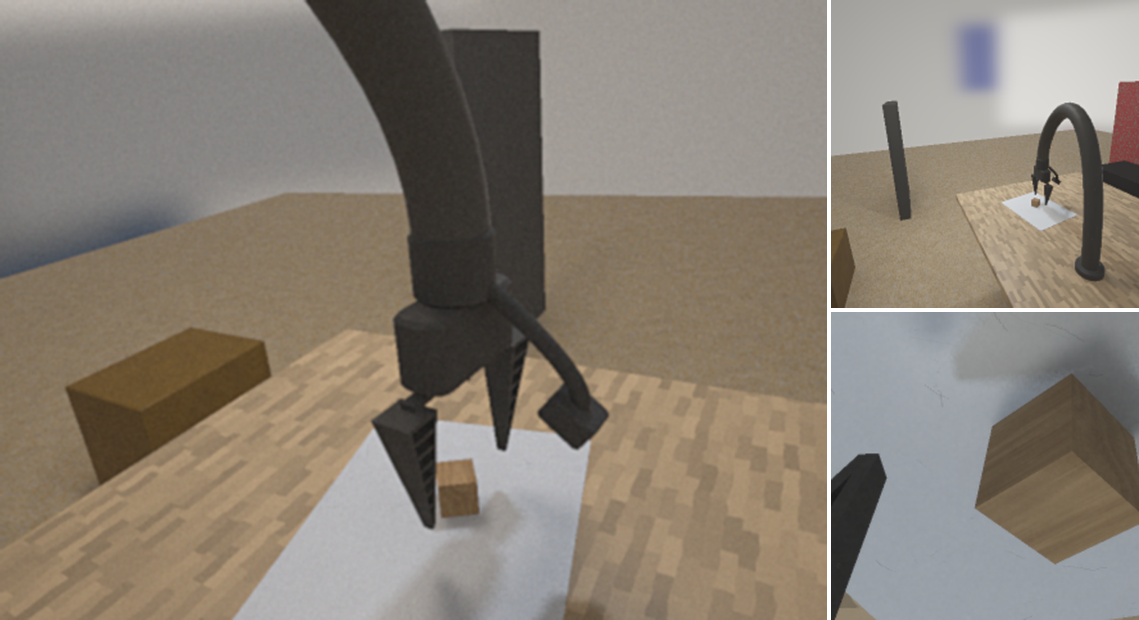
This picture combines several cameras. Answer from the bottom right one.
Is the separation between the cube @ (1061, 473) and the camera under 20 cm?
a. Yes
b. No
a
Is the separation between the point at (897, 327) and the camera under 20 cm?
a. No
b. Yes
b
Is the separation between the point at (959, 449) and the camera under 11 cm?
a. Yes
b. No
b
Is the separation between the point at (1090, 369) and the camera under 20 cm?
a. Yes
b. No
a
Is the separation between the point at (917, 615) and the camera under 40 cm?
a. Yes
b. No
a
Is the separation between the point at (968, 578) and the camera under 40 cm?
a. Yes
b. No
a
